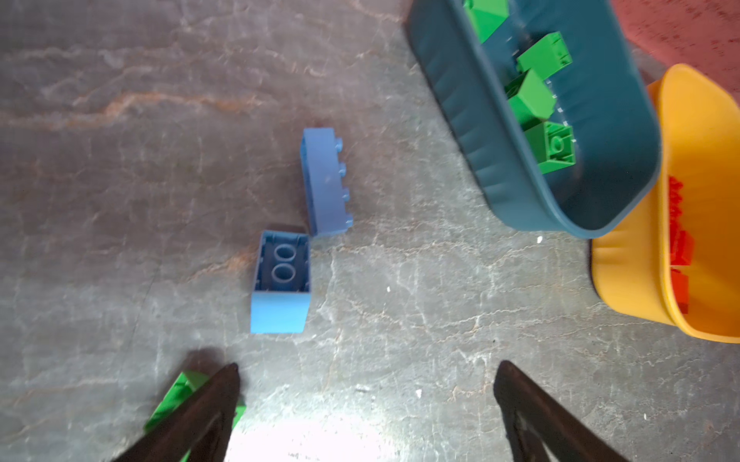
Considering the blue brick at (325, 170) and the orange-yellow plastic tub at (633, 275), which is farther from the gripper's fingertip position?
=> the orange-yellow plastic tub
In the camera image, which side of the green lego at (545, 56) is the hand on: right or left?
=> left
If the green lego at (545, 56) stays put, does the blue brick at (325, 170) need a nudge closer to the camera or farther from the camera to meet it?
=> farther
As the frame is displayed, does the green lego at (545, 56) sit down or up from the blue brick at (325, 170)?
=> up
